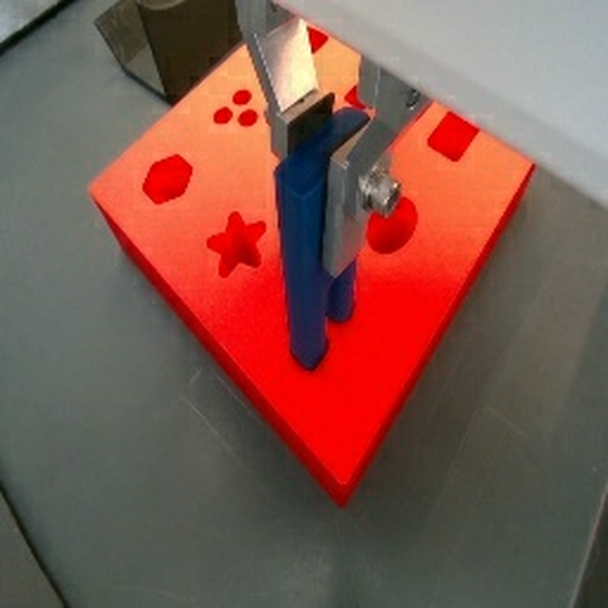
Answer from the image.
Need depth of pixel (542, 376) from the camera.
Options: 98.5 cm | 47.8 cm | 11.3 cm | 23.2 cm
23.2 cm
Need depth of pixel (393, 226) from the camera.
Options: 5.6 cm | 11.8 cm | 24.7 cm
24.7 cm
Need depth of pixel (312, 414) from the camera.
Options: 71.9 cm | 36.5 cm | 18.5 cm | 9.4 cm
18.5 cm
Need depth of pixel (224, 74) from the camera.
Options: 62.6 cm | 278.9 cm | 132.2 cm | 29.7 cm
29.7 cm
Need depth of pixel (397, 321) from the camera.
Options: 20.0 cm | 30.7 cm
20.0 cm
